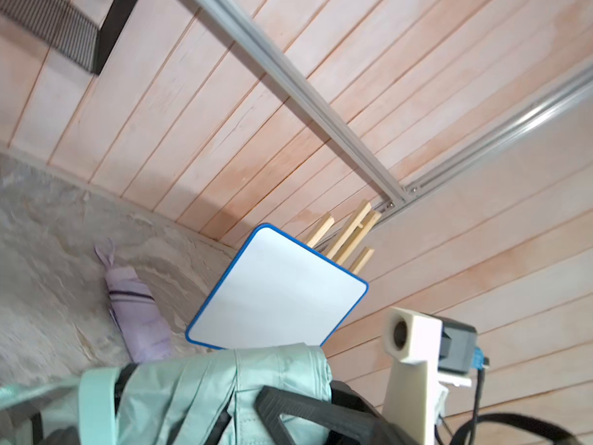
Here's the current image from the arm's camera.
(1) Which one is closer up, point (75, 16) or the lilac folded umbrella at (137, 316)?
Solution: point (75, 16)
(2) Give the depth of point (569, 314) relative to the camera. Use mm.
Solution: 690 mm
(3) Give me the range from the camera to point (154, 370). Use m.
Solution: 0.209 m
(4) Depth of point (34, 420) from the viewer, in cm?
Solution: 29.4 cm
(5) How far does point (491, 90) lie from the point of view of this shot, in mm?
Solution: 751 mm
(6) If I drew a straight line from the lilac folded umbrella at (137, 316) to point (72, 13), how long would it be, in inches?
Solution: 15.1 in
